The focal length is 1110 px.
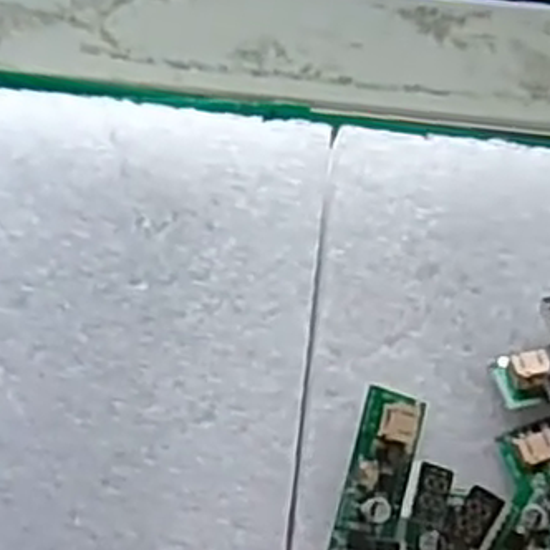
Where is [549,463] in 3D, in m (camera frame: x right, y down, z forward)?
(0.059, 0.041, 0.237)

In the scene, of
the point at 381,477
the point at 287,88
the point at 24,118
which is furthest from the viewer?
the point at 287,88

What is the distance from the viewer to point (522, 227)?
26.2cm

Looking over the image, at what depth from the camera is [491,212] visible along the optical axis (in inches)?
10.35

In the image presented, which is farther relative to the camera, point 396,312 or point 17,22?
point 17,22

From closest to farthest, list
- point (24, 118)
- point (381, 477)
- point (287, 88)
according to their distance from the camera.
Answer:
point (381, 477) → point (24, 118) → point (287, 88)

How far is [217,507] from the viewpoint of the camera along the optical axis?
243 millimetres

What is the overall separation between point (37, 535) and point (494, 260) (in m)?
0.120

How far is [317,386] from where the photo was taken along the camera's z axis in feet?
0.821

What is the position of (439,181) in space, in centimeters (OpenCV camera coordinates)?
(3.9, -2.2, 26.4)

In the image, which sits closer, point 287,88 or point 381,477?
point 381,477

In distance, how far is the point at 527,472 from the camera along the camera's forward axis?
9.38 inches

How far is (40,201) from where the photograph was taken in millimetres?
264

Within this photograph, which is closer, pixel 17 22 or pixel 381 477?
pixel 381 477

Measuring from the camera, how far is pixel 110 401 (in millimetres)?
251

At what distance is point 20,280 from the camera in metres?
0.260

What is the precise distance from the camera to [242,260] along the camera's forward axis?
260 mm

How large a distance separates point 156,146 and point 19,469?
0.082 metres

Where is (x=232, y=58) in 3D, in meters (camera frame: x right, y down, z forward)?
(-0.012, -0.061, 0.314)

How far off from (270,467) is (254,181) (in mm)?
68

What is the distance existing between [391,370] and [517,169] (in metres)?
0.059

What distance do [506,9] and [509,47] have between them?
0.013m

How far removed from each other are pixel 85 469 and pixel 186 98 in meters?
0.112
